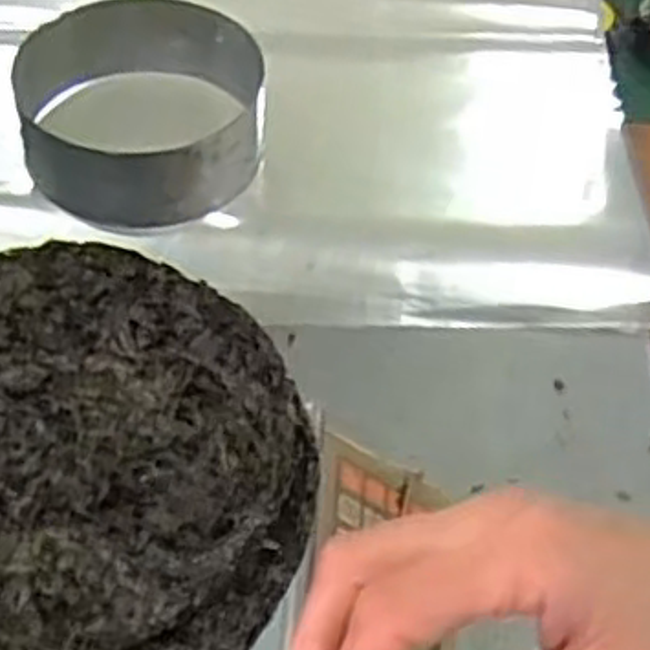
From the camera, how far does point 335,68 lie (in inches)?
35.40

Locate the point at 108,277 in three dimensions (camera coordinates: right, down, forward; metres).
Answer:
(-0.094, -0.021, 0.473)

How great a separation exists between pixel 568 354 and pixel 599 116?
0.218 metres

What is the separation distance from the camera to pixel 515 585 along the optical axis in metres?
0.268

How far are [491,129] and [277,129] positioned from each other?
0.173 metres

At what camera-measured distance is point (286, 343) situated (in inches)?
30.72

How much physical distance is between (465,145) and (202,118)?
226 mm

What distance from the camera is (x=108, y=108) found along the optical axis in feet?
2.946

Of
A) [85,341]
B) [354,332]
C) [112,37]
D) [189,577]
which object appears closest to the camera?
[189,577]

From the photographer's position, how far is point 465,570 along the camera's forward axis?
0.888 ft

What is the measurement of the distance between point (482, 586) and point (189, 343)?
216mm

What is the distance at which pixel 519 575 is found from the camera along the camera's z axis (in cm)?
26.8

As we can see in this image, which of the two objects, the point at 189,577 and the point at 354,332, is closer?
the point at 189,577

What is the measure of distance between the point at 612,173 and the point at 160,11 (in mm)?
382

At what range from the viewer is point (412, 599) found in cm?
27.0

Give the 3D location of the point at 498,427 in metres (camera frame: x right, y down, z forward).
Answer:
(0.122, 0.072, 0.759)

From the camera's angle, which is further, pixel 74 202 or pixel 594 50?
pixel 594 50

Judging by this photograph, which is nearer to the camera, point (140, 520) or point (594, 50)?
point (140, 520)

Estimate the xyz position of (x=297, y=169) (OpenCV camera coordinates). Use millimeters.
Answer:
(-21, -123, 848)

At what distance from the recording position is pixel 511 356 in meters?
0.788

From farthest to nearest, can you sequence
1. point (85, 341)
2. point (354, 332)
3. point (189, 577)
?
point (354, 332)
point (85, 341)
point (189, 577)

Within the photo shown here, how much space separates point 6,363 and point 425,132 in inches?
19.53

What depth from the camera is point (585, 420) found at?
0.761 m
